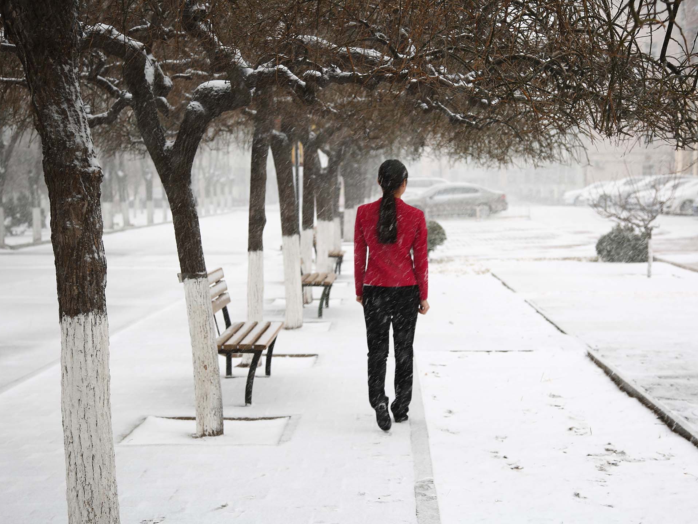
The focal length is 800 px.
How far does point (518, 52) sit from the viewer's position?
6.20 meters

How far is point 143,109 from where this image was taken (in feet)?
19.1

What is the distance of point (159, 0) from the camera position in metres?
5.82

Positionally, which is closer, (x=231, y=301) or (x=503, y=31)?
(x=503, y=31)

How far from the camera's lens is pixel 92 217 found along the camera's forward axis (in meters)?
3.54

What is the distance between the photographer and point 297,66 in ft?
21.9

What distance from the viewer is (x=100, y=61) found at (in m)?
7.53

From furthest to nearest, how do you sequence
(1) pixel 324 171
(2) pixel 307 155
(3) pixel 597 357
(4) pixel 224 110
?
1. (1) pixel 324 171
2. (2) pixel 307 155
3. (3) pixel 597 357
4. (4) pixel 224 110

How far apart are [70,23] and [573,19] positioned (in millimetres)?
4004

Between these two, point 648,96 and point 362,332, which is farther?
point 362,332

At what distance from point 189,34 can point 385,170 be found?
1.69m

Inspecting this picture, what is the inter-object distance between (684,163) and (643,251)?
1910 cm

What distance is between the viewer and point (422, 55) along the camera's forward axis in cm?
496

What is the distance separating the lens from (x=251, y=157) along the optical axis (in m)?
8.83

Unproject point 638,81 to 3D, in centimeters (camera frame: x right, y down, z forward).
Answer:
(197, -122, 546)

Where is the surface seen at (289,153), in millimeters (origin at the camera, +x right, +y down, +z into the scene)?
(-837, -1533, 11273)

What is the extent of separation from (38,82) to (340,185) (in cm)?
2360

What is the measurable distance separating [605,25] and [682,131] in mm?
2951

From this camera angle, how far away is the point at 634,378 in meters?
7.69

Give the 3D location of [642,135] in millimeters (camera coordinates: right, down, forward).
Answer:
(2806, -1213, 7702)

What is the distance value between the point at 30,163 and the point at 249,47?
1207 inches

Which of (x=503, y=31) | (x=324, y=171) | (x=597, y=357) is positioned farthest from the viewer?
(x=324, y=171)

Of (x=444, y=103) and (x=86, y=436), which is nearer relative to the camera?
(x=86, y=436)
